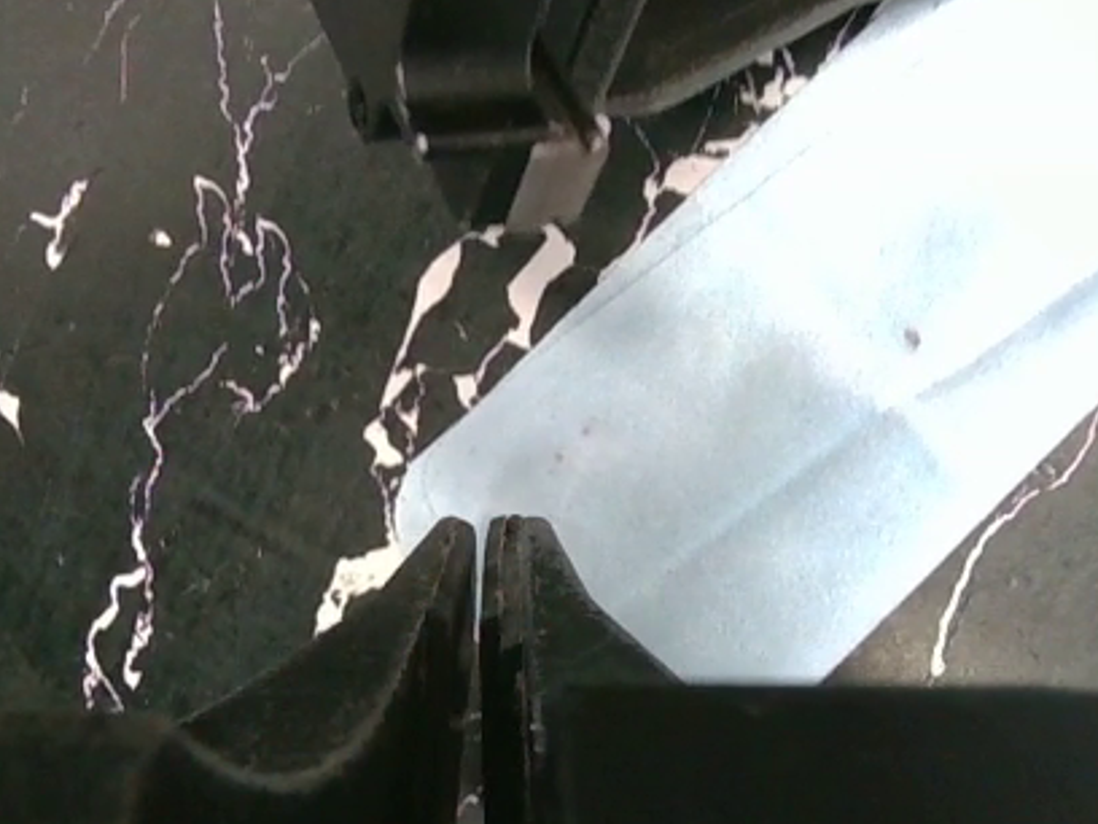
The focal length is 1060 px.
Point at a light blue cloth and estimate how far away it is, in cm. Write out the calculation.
Pixel: (908, 286)
Endpoints: (746, 147), (1044, 454)
Span in the image = sqrt((1044 - 746)^2 + (454 - 147)^2) = 428 px
True span: about 6.1 cm
Distance from the camera = focal length * true span / span in the image = 1060 * 6.1 / 428 = 15.1 cm
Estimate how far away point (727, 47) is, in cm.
11.3
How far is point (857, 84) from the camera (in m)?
0.15
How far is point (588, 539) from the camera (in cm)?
16.4
